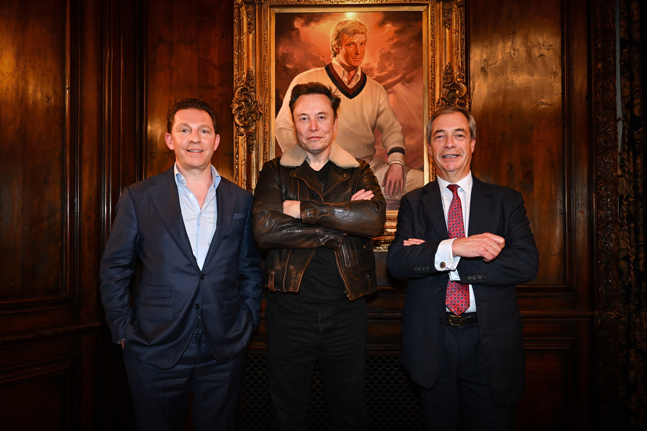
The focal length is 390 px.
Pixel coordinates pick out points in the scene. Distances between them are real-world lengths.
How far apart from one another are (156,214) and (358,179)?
1179mm

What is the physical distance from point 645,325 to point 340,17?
334cm

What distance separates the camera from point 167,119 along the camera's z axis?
2.52m

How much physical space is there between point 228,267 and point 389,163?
1.67m

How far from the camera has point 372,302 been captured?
3145 millimetres

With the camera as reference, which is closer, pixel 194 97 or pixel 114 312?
pixel 114 312

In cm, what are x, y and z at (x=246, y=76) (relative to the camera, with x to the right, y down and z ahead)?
(-63, -114, 317)

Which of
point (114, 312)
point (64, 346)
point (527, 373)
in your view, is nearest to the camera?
point (114, 312)

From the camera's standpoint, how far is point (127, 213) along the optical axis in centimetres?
212

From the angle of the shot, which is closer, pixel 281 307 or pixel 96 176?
pixel 281 307

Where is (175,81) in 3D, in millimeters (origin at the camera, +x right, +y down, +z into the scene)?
(-1244, -1130, 3248)

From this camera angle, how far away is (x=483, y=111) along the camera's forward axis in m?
3.17

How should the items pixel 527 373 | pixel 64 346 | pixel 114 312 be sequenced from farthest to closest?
pixel 527 373
pixel 64 346
pixel 114 312

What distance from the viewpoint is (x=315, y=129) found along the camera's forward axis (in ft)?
7.44

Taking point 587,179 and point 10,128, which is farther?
point 587,179

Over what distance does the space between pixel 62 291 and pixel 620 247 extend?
401 cm

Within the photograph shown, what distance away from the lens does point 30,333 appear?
2.43 m

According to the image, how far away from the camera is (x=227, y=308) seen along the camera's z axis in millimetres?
2102

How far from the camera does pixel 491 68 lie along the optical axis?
3.18 m

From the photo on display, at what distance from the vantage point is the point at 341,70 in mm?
3211

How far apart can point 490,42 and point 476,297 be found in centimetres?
231

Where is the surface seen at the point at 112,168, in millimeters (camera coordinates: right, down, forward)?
(-1552, -349, 2840)

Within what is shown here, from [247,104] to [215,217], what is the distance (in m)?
1.33
